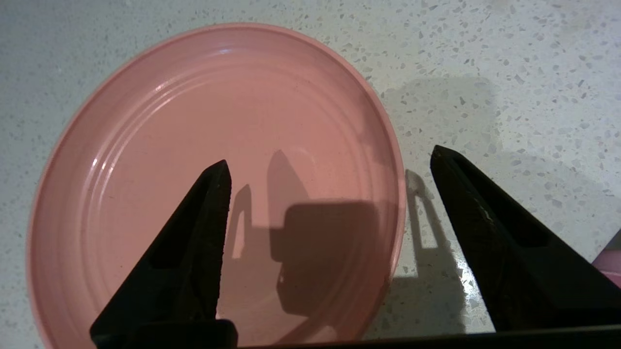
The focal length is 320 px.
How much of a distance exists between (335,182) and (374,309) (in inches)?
2.47

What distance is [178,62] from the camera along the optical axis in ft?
0.618

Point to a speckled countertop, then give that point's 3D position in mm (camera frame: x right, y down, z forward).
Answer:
[485,58], at (94, -63, 166)

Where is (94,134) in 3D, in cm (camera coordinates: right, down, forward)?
(-12.4, -2.5, 18.2)

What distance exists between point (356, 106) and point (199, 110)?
94 millimetres

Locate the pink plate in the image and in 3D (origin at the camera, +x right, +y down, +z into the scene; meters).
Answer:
(218,145), at (-0.052, -0.018, 0.180)

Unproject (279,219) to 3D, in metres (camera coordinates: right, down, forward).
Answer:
(-0.015, 0.022, 0.163)

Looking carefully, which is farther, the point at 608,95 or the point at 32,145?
the point at 32,145

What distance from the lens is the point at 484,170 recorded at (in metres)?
0.151

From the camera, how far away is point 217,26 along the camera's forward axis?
180 mm

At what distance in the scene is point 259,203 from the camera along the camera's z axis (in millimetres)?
167

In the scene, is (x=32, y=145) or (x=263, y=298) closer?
(x=263, y=298)

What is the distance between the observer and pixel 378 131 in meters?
0.149

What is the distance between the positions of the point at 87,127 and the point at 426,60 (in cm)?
19.5

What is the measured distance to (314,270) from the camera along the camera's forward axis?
0.499 feet

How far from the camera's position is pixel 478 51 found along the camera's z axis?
16.8cm

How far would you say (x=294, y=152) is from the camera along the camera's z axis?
0.558ft

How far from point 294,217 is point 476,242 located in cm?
8.8
